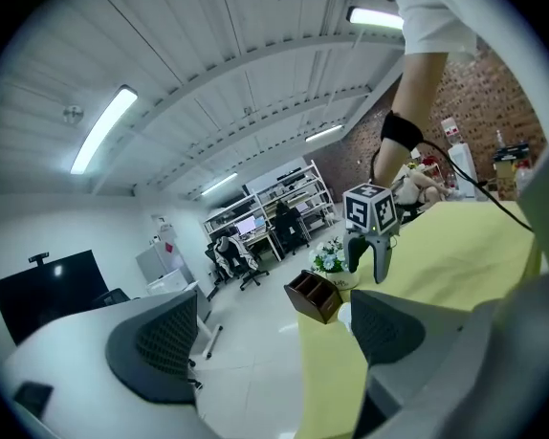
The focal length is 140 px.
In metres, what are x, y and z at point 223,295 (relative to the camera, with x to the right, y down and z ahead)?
(-1.112, 1.626, 2.809)

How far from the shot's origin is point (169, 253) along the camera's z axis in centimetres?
203.6

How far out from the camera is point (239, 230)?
12.893 feet

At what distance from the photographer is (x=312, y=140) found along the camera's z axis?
168.65 inches

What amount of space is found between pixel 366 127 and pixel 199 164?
13.963 feet

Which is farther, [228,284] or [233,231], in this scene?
[233,231]

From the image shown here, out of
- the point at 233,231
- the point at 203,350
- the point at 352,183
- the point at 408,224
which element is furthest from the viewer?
the point at 352,183

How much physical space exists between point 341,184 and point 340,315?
252.43 inches

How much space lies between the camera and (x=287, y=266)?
9.400ft

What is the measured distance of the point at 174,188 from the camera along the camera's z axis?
339.5 cm

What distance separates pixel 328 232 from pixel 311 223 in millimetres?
707

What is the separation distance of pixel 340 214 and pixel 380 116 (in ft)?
10.425

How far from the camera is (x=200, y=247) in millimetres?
3685

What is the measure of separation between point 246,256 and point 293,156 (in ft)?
11.673

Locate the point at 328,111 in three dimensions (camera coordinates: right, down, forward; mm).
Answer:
(1342, -2744, 3057)

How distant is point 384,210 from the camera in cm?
21.0

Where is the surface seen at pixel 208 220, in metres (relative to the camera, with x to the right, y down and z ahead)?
(-2.058, 0.020, 4.267)

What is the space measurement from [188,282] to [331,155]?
6361 millimetres

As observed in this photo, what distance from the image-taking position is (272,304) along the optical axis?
1804 mm

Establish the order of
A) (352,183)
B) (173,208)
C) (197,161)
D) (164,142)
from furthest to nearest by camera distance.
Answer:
(352,183), (173,208), (197,161), (164,142)

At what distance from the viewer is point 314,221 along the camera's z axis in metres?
4.190

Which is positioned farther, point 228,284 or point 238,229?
point 238,229

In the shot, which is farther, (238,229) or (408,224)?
(238,229)
